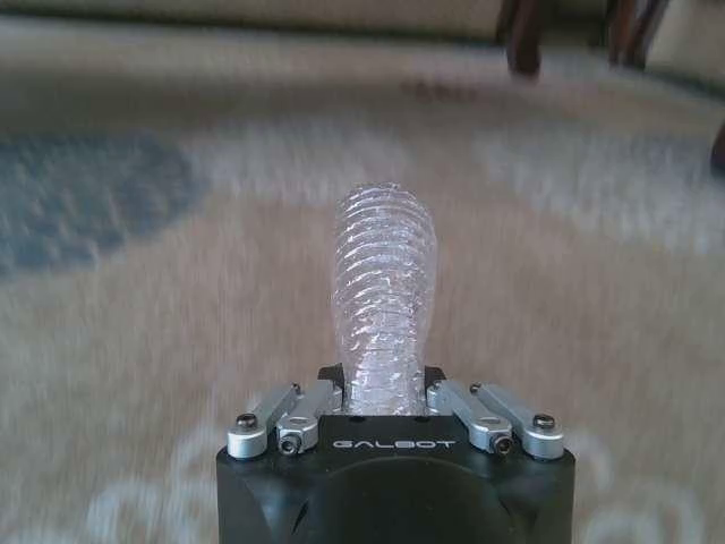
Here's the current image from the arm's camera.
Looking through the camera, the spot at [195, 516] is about 23.8 centimeters away.
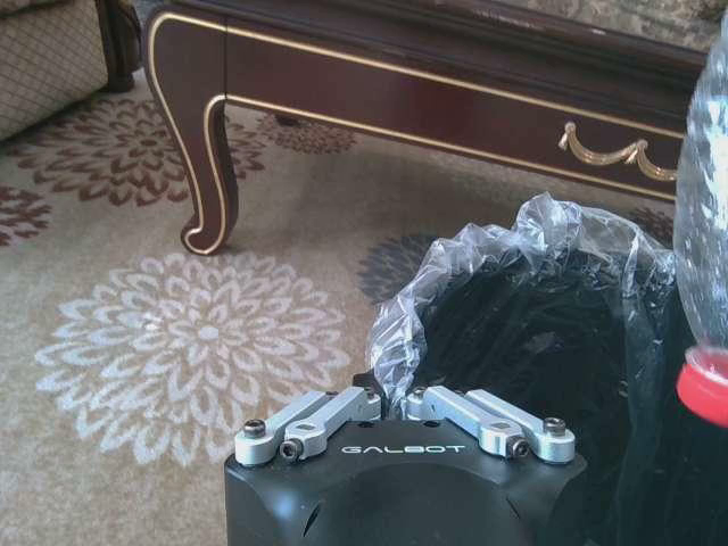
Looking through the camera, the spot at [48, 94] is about 103.6 centimeters away.
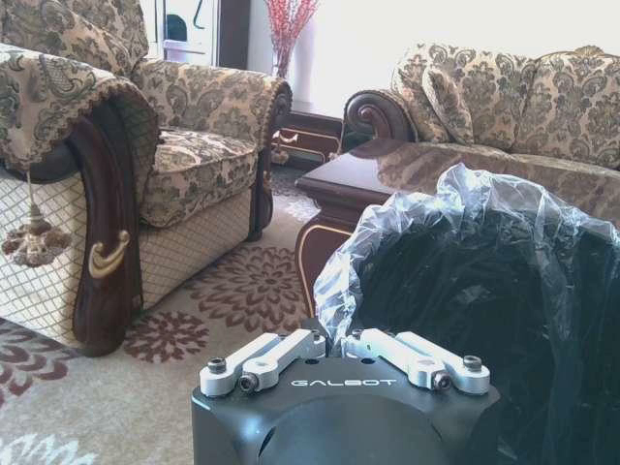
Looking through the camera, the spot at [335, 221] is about 78.3 centimeters away.
